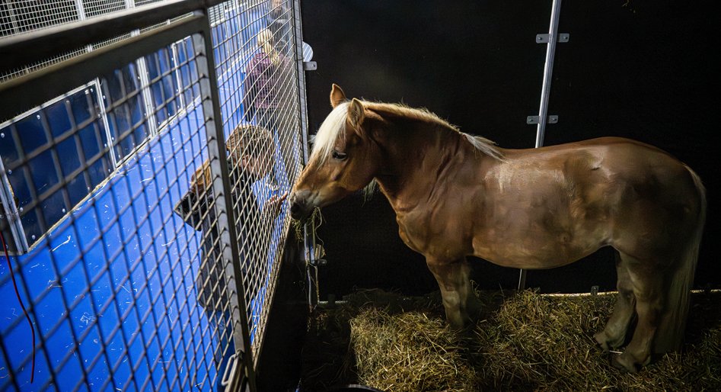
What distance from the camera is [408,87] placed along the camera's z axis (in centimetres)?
242

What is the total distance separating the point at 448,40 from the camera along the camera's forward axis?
233 cm

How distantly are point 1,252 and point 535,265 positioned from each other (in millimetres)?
4021

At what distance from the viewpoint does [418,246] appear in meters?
2.23

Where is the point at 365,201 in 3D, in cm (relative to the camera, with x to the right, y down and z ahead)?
(3, 3, 264)

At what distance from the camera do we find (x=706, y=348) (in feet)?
7.66

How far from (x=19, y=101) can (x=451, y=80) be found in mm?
2153

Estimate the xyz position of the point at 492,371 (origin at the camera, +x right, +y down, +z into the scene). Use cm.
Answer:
(62, 83, 224)

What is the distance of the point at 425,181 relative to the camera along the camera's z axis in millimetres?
2096

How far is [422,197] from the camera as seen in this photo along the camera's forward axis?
6.93 feet

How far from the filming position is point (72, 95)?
14.3 ft

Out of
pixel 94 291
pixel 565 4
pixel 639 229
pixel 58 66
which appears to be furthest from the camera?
pixel 94 291

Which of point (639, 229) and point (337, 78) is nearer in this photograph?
point (639, 229)

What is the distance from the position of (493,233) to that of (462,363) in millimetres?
684

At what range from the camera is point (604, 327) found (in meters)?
2.46

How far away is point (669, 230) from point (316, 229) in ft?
5.61

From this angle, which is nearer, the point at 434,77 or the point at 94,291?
the point at 434,77

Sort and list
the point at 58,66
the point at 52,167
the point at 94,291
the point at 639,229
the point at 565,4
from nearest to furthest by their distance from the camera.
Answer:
the point at 58,66, the point at 639,229, the point at 565,4, the point at 94,291, the point at 52,167

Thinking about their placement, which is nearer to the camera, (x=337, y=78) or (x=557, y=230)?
(x=557, y=230)

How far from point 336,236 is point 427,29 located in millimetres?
1224

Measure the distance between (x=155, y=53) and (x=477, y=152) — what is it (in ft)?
5.06

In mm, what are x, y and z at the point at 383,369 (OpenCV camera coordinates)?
(110, 832, 2268)

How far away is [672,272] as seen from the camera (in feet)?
6.54
